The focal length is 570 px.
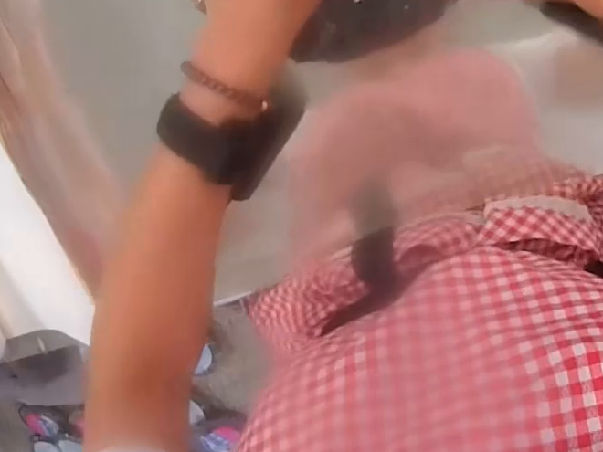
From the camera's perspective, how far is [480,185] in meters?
0.391

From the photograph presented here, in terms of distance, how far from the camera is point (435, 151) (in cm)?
43.0

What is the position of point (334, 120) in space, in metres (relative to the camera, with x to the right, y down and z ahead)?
(0.029, -0.095, 0.501)

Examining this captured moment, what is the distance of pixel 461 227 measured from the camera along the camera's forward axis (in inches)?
13.75

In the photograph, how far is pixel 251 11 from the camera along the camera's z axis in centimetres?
26.6

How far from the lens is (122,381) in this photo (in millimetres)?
287

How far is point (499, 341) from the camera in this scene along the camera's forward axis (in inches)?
8.15

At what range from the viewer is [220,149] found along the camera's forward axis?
0.933ft

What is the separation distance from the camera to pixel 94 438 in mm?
287

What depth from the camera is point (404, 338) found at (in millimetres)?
229
